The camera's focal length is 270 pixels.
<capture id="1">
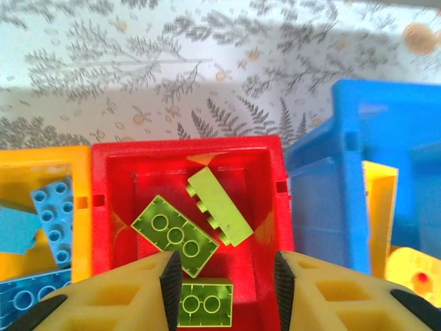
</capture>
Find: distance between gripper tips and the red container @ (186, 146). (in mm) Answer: 91 mm from the fingertips.
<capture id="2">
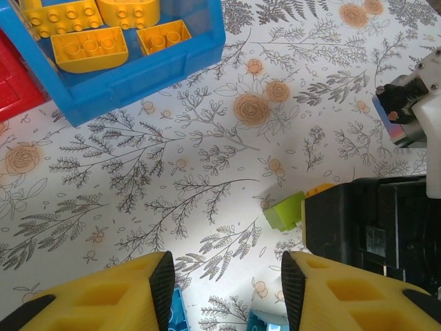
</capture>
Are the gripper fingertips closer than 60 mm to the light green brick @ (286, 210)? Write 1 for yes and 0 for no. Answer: 0
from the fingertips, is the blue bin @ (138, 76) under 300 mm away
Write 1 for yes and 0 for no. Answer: 1
